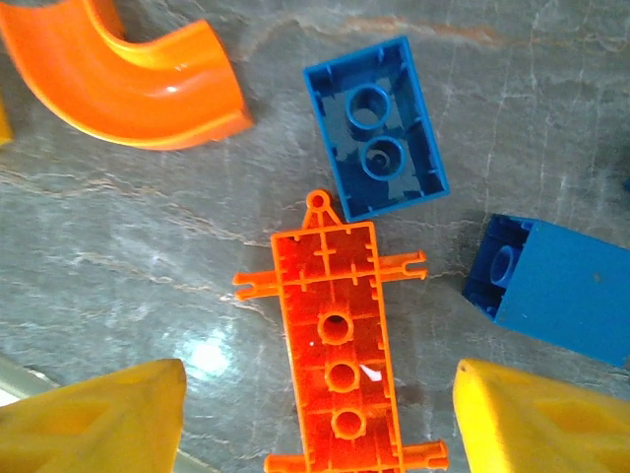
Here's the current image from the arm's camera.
Where along the depth axis is the orange arch at pixel column 127, row 79, counting from the camera? Use mm. 129 mm
From this vantage point, how far off is the upturned blue brick at pixel column 373, row 129? Use mm. 119 mm
What's the distance between the spot at pixel column 535, row 66 and the orange lattice lego at pixel column 340, row 356? Use mm. 118 mm
I'd like the distance from the camera to the orange lattice lego at pixel column 340, row 356. Use mm. 123 mm
At what distance from the camera does the spot at pixel column 323, row 22 appear? Use mm. 133 mm
distance camera the spot at pixel column 535, row 66
Use mm. 130 mm
What's the z-distance of the spot at pixel column 539, row 29 from the camera? Use mm. 129 mm
Measured from the camera, is the spot at pixel column 536, row 335 farther than the spot at pixel column 212, row 79? no
